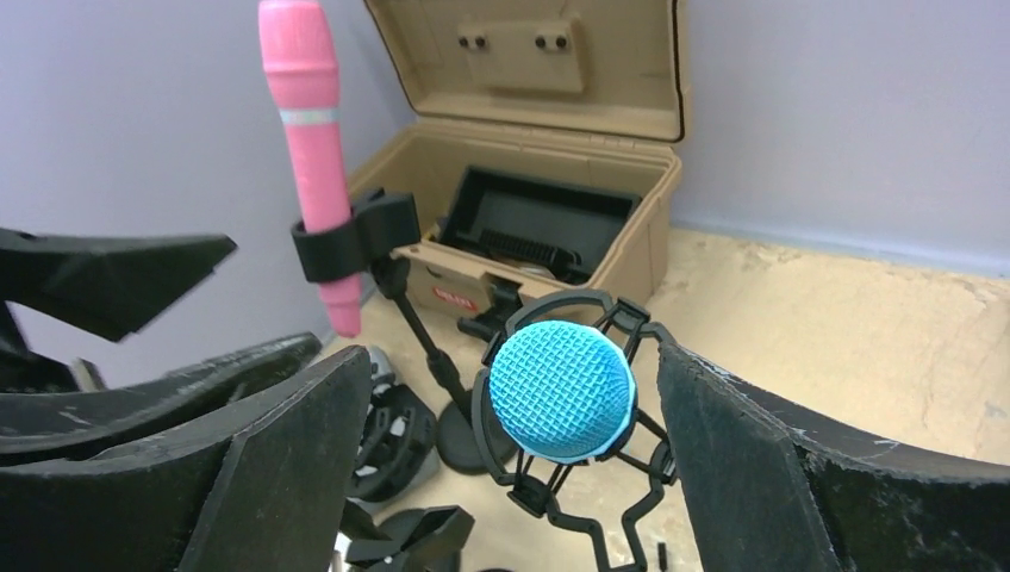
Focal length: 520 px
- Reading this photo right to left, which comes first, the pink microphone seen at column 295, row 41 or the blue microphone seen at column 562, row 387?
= the blue microphone
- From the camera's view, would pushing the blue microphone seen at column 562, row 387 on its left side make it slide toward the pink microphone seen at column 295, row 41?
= no
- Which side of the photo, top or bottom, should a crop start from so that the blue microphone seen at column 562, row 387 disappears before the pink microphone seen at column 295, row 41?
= bottom
